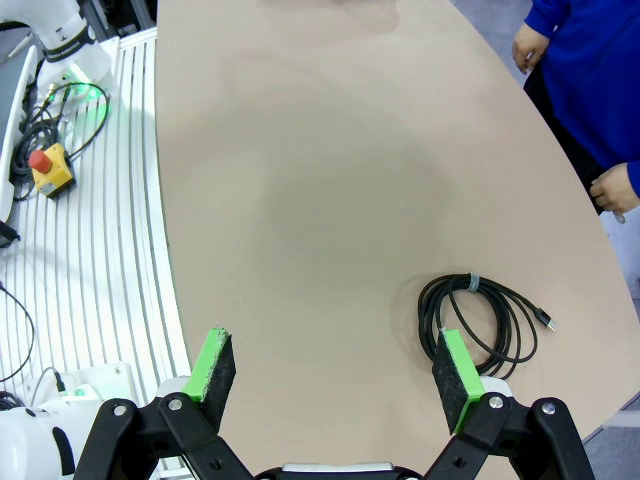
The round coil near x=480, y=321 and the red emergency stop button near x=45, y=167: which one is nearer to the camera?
The round coil is nearer.

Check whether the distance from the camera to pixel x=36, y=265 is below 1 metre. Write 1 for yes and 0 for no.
1

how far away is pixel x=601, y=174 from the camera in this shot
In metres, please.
Pixel x=601, y=174 sits about 0.557 metres away.

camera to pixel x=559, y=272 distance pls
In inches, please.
It's 16.1 inches away.

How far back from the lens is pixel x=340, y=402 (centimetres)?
Roughly 35.6 centimetres.

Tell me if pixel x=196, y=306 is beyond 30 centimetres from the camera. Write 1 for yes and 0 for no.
1

